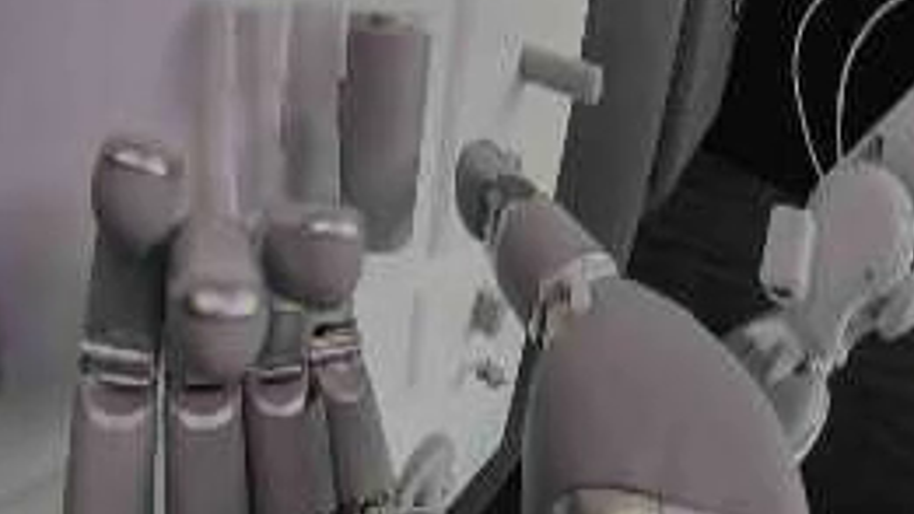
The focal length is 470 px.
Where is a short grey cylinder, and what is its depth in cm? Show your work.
Position in the image: (379, 106)
Edges: (341, 129), (421, 136)
Size in the image = sqrt((421 - 341)^2 + (136 - 129)^2) = 80 px
Physical size: about 2.5 cm
Distance from the camera = focal length * physical size / size in the image = 470 * 2.5 / 80 = 14.7 cm
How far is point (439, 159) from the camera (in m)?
0.21
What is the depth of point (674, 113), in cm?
85.5
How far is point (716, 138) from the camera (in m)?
2.24
